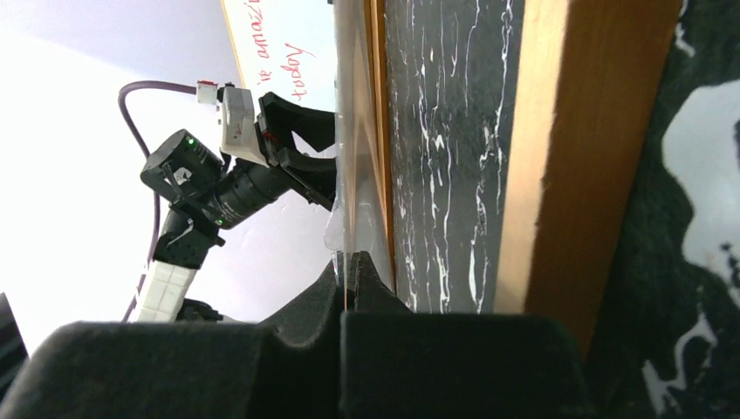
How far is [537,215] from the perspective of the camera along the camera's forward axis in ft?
0.25

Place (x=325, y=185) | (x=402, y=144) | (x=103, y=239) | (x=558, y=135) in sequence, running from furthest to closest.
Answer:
1. (x=103, y=239)
2. (x=325, y=185)
3. (x=402, y=144)
4. (x=558, y=135)

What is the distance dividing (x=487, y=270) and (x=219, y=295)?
1023 mm

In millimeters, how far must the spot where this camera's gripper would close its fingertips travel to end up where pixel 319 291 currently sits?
52

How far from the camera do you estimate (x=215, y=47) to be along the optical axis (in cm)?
86.2

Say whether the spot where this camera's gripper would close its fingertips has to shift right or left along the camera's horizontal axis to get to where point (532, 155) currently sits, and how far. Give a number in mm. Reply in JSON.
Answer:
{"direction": "right", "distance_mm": 40}

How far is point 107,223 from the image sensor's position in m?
0.96

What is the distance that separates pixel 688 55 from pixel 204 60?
972 millimetres

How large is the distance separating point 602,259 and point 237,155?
13.71 inches

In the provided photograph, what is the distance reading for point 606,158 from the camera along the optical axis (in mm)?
72

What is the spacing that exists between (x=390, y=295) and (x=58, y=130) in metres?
1.10

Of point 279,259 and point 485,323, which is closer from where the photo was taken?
point 485,323

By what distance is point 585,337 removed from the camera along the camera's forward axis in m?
0.09

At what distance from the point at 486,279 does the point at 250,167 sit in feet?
1.05

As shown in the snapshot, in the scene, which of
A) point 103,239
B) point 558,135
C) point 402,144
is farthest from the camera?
point 103,239

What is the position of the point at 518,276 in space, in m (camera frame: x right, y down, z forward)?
(0.034, 0.014, 0.087)

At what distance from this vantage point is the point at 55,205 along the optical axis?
0.93 metres

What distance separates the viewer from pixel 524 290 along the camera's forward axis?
85 millimetres

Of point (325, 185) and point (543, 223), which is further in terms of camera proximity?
point (325, 185)

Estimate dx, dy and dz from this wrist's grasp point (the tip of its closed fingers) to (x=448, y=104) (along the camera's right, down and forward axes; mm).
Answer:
(47, -72, 40)

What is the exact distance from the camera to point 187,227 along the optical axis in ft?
1.48

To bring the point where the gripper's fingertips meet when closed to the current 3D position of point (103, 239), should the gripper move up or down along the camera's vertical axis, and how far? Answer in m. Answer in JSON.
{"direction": "down", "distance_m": 0.050}

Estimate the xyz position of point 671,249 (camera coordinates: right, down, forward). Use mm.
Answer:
(56, 7, 70)

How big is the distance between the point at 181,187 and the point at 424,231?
280 mm

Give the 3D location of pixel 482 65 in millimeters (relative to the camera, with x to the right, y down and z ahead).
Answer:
(43, -57, 145)

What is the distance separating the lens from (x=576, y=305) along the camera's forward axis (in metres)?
0.09

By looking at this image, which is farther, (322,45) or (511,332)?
(322,45)
